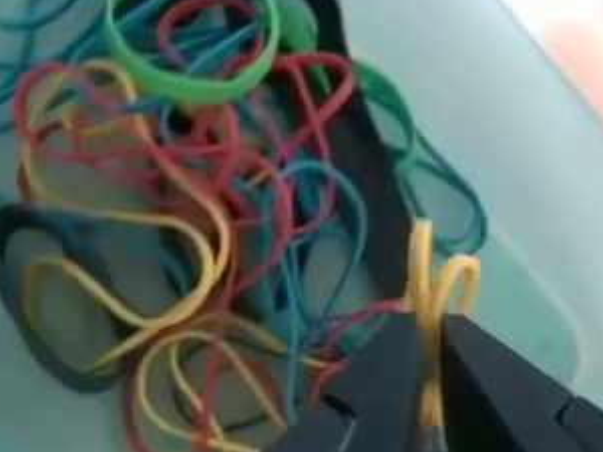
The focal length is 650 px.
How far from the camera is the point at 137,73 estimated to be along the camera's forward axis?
18.7 cm

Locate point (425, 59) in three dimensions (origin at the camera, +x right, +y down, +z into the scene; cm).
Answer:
(5.0, -6.7, 25.9)

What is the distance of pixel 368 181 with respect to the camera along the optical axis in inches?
8.17

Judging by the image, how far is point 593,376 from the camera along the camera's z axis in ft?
0.782

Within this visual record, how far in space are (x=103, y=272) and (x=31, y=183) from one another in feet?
0.109

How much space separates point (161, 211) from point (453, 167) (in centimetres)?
11.4

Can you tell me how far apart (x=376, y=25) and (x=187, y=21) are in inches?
3.19

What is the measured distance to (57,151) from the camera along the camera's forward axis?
0.205m

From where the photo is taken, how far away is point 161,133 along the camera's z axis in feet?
0.611

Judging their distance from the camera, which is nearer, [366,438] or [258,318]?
[366,438]

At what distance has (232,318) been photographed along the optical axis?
19.5 cm

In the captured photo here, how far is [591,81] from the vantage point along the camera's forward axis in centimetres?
28.3

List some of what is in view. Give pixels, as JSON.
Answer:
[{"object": "yellow band", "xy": [441, 288]}]

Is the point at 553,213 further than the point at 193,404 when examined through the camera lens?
Yes

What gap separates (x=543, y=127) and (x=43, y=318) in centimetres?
20.0

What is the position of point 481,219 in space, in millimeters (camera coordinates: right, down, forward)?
(68, -2, 241)

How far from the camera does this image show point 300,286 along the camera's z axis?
19.5cm

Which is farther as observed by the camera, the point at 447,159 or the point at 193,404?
the point at 447,159
